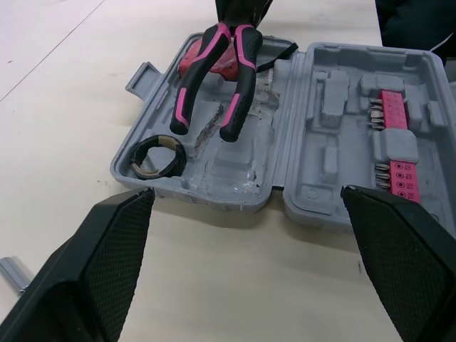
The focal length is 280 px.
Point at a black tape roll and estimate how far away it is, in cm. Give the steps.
Position in the image: (174, 169)
Opposite edges: (131, 160), (184, 153)
Span in pixels = √((184 - 131)² + (160 - 153)²) = 53 px
True span ≈ 4.4 cm
Depth = focal length · true span / span in pixels = 280 · 4.4 / 53 = 23.2 cm
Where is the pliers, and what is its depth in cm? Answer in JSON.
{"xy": [216, 42], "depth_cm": 22.3}
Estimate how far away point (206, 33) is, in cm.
23.1
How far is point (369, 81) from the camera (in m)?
0.25
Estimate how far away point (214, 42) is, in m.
0.22
